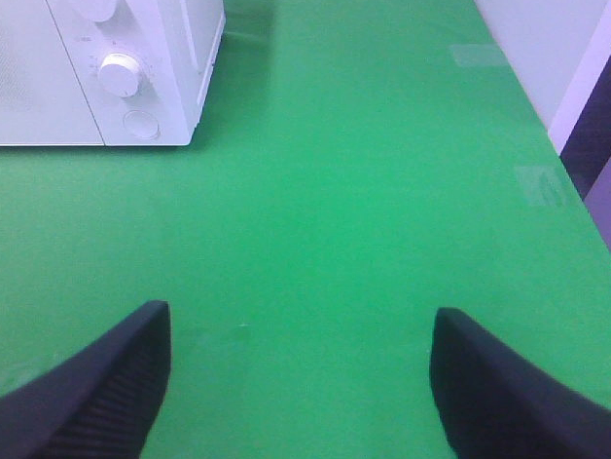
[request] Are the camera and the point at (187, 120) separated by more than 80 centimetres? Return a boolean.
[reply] False
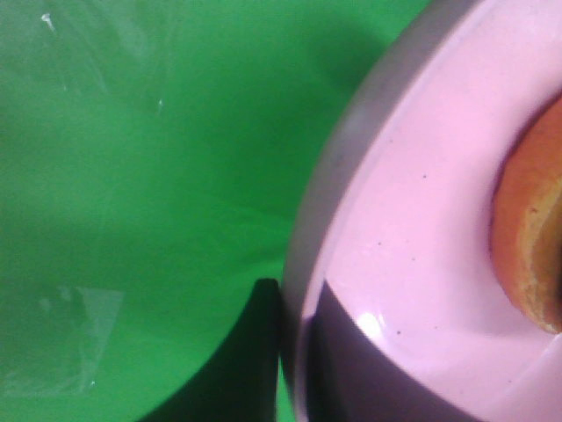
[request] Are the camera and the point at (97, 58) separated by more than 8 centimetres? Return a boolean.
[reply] True
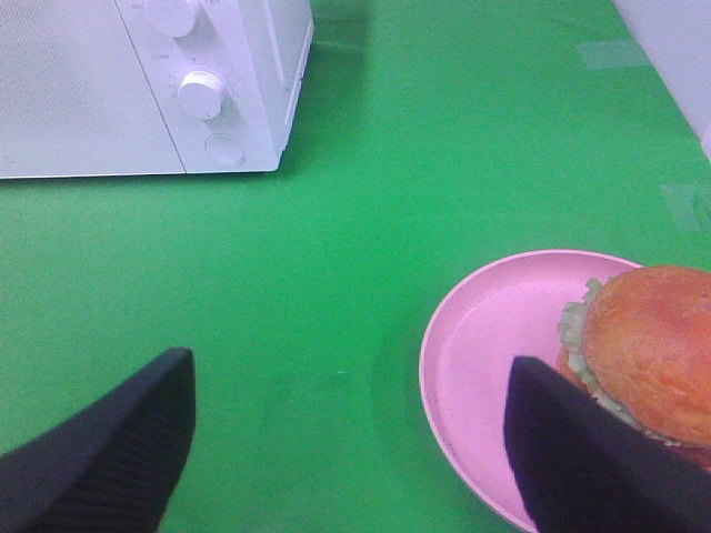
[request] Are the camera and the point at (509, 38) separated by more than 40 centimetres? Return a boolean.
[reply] True
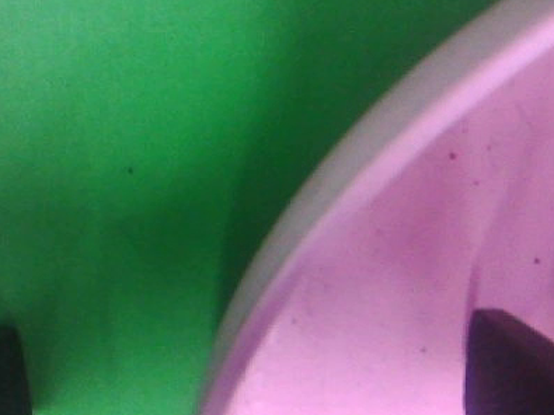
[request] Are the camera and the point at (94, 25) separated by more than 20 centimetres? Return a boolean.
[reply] False
